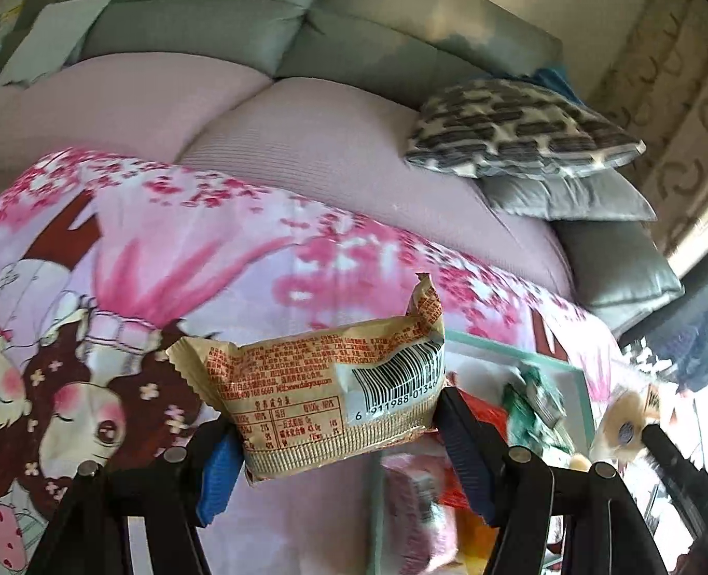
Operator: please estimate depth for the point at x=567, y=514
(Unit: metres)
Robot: approx. 0.054 m
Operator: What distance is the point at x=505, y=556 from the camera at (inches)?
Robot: approx. 1.6 in
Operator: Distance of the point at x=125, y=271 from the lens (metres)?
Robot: approx. 0.234 m
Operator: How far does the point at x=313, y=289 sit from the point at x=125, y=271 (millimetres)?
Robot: approx. 180 mm
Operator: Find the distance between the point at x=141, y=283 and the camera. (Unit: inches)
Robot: approx. 9.3 in
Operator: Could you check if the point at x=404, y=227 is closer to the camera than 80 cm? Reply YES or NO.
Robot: YES
